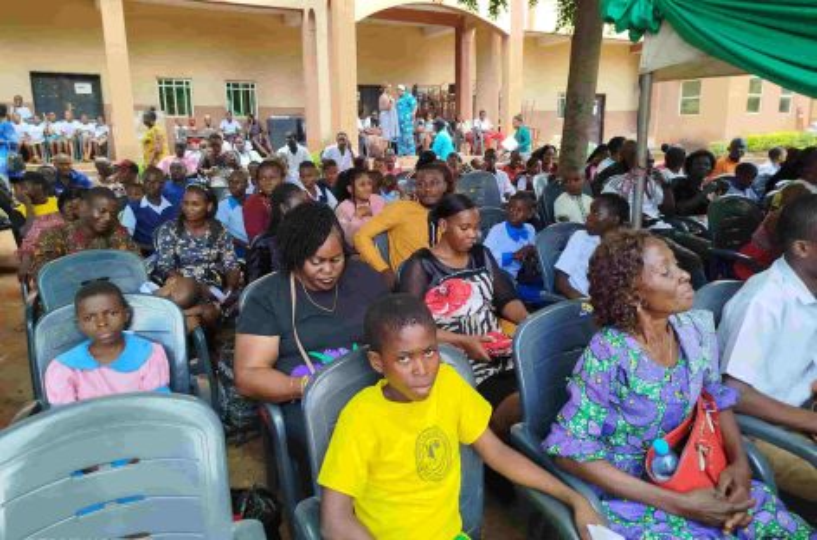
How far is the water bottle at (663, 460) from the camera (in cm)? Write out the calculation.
Edge pixels: (663, 438), (661, 482)
True size ≈ 13.1 cm
Size in pixels = √((663 − 661)² + (482 − 438)²) = 44 px
Focal length ≈ 600 px
Depth = focal length × true size ÷ size in pixels = 600 × 13.1 ÷ 44 = 178.6 cm
